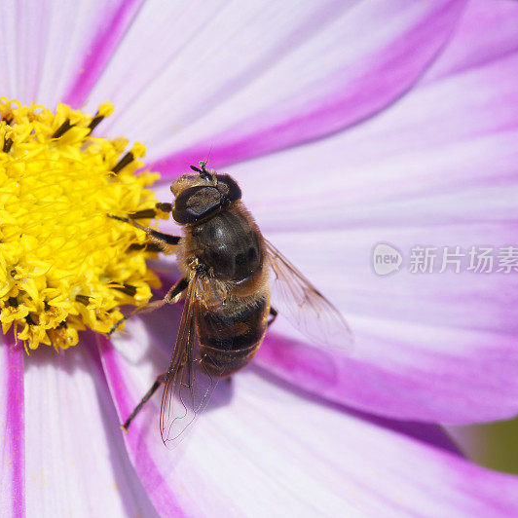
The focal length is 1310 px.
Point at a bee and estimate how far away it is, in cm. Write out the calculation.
Pixel: (225, 296)
Opposite edges: (176, 438), (233, 179)
Apparent size = sqrt((233 - 176)^2 + (438 - 179)^2) = 265 px
True size ≈ 1.6 cm
Depth = focal length * true size / apparent size = 1310 * 1.6 / 265 = 7.9 cm
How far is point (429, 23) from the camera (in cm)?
8.6
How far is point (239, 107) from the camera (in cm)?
8.8
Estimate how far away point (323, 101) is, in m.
0.09
